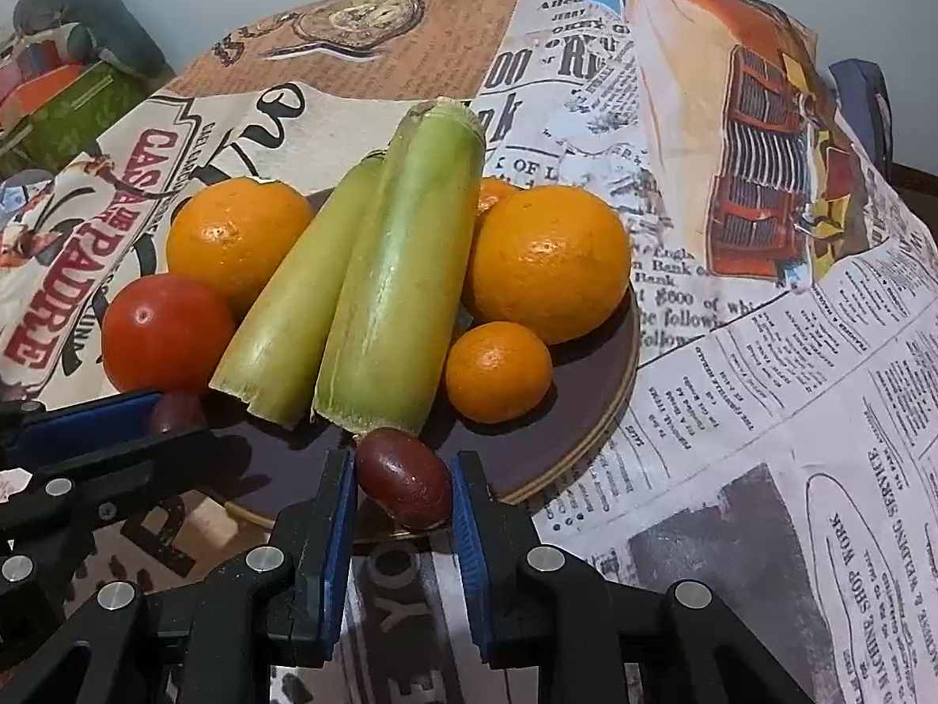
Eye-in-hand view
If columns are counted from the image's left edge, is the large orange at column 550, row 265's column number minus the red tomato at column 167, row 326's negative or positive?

positive

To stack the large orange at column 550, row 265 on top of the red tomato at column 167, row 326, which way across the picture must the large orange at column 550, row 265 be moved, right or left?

left

